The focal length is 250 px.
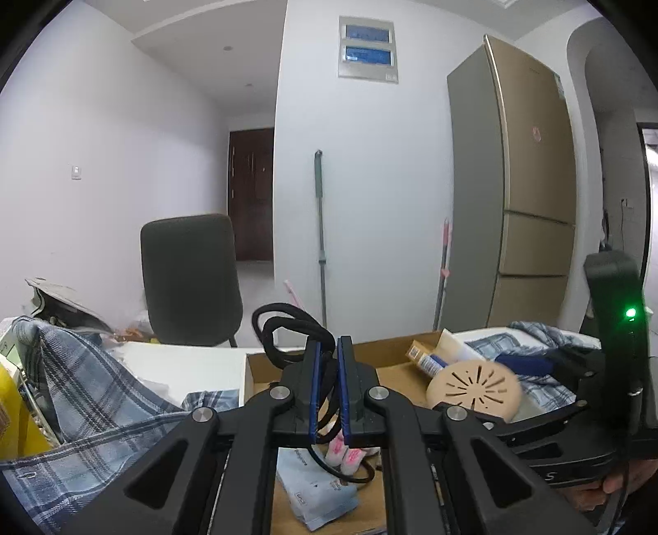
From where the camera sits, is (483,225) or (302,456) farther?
(483,225)

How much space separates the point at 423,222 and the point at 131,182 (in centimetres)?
213.0

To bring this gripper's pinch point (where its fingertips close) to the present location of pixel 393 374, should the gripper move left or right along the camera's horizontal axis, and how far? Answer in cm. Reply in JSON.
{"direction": "right", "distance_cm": 7.4}

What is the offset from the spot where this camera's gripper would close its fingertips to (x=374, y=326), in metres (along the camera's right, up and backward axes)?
(0.259, -0.238, -1.272)

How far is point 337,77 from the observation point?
3.368 ft

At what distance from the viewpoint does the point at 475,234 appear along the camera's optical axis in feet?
3.32

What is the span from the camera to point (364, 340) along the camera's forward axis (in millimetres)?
1426

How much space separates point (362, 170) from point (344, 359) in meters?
1.23

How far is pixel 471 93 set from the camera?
0.81m

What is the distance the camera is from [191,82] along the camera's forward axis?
190.5 cm

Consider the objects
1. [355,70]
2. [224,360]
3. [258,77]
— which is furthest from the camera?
[258,77]

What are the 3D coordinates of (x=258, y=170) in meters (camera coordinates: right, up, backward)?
(-1.091, 1.657, -3.573)

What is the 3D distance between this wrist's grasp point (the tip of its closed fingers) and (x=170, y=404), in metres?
0.14

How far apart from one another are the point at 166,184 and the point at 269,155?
1.93 meters

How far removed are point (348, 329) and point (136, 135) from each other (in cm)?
220.3

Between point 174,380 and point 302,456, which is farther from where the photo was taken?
point 174,380

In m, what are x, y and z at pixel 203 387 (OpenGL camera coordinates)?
(-0.141, -0.123, -0.240)

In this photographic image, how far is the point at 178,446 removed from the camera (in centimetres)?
5.0

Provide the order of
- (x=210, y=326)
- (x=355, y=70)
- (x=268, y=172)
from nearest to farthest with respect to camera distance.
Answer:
1. (x=210, y=326)
2. (x=355, y=70)
3. (x=268, y=172)

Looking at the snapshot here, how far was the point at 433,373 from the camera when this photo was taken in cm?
22.4

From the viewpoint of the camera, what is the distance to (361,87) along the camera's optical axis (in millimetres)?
1045

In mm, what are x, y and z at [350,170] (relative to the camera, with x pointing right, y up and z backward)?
(106, 532, -1179)

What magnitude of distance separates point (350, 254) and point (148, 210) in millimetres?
1804

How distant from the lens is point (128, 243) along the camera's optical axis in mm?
1511

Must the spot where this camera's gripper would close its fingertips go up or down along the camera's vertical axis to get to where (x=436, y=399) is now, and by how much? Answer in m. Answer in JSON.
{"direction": "down", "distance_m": 0.060}

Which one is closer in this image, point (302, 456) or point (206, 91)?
point (302, 456)

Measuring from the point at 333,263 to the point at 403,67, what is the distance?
1204 millimetres
